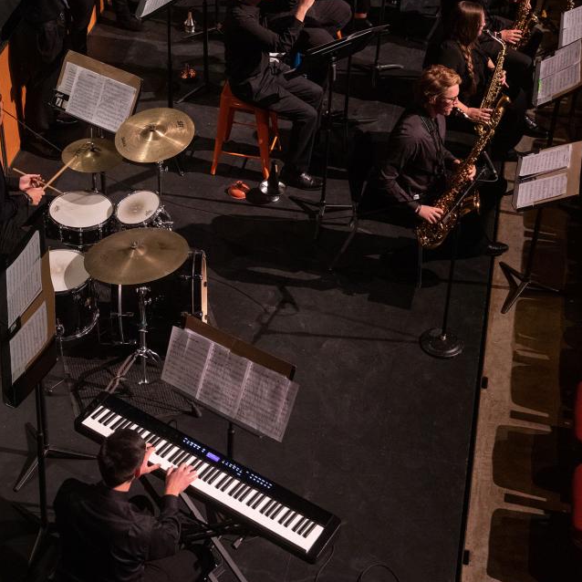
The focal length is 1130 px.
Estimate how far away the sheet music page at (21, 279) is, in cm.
448.4
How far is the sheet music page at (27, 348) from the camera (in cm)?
439.8
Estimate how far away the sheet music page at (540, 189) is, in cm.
598.4
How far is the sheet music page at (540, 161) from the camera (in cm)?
608.6
